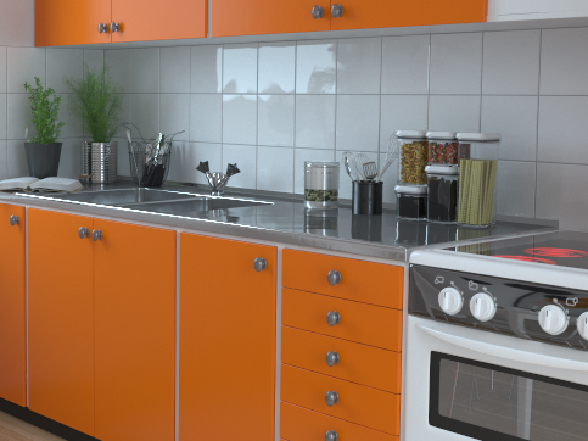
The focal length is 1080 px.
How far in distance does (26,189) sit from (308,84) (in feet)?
3.64

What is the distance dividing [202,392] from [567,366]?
1.22 metres

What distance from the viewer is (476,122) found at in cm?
328

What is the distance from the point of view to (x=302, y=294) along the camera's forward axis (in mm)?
2891

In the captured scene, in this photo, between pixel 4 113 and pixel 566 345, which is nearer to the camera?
pixel 566 345

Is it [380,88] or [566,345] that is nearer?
[566,345]

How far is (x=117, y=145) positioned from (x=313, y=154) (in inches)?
39.6

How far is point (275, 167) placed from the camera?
387cm

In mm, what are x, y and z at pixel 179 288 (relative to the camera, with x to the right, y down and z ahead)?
(-344, 204, 3241)

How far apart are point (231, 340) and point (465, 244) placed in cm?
75

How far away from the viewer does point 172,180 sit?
4.27 m

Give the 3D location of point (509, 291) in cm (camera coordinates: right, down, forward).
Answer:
(47, 15, 245)

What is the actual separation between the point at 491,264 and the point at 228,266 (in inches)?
33.9

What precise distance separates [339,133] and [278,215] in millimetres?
497

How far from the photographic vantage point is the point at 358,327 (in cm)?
277

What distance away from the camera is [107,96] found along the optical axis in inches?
164

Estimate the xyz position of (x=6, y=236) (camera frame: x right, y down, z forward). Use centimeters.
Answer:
(-106, 6, 392)

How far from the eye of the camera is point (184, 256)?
3216 millimetres

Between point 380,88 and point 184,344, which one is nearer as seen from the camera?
point 184,344

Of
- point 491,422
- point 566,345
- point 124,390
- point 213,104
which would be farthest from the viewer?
point 213,104

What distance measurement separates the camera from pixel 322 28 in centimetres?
319

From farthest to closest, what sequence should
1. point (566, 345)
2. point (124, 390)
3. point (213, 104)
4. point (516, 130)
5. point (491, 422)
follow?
1. point (213, 104)
2. point (124, 390)
3. point (516, 130)
4. point (491, 422)
5. point (566, 345)

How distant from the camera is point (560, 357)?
7.68 feet
